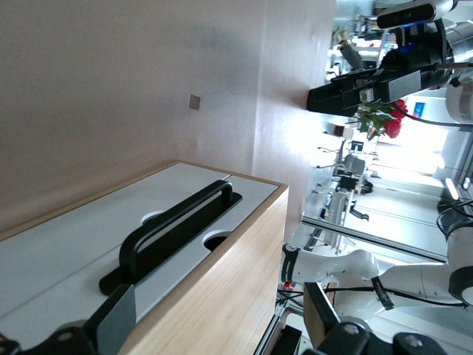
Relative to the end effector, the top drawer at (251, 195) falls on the right.
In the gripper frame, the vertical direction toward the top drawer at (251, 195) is up.
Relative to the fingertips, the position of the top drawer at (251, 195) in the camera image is higher.
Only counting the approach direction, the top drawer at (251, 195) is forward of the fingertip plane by 22.2 cm.
